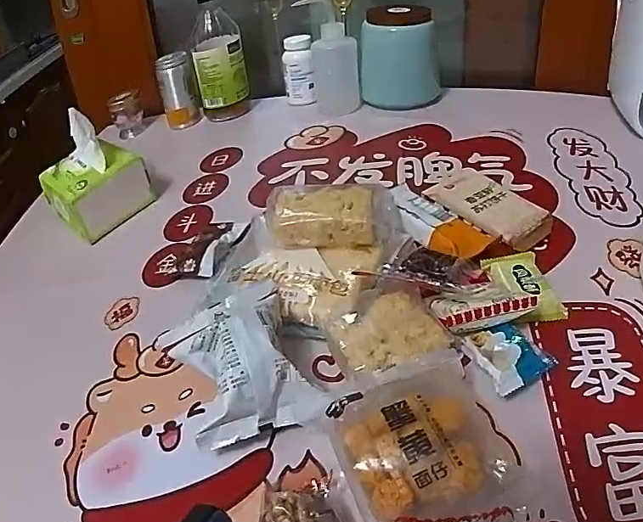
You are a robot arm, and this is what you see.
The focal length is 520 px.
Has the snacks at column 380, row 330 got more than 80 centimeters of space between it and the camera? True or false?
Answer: False
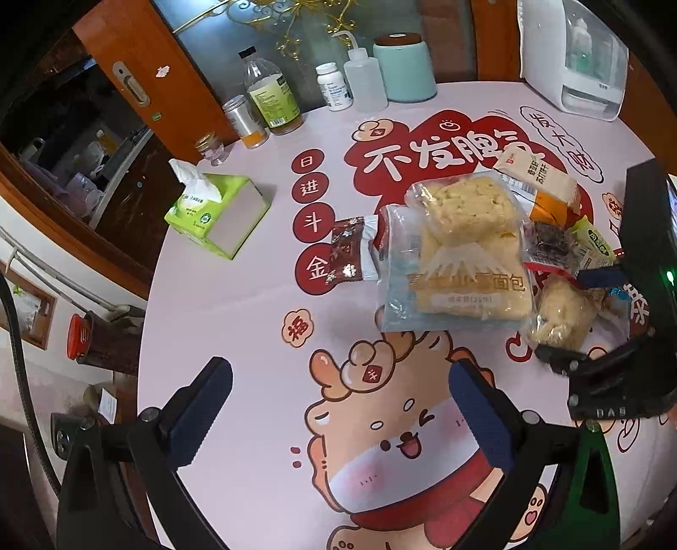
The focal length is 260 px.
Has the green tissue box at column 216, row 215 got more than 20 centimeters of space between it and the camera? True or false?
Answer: True
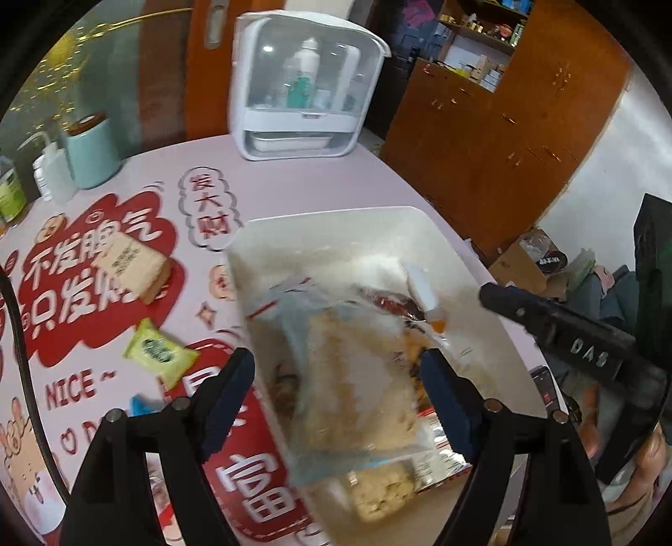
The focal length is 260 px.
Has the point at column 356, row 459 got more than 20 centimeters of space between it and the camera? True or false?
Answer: False
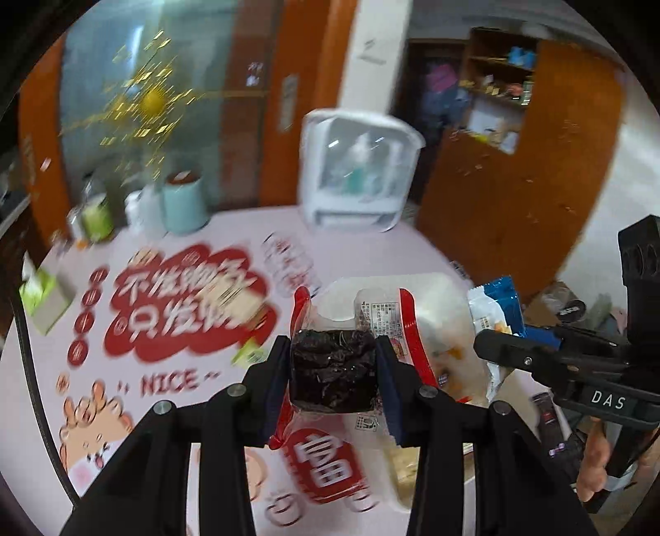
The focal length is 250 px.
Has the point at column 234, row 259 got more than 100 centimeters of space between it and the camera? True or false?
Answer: False
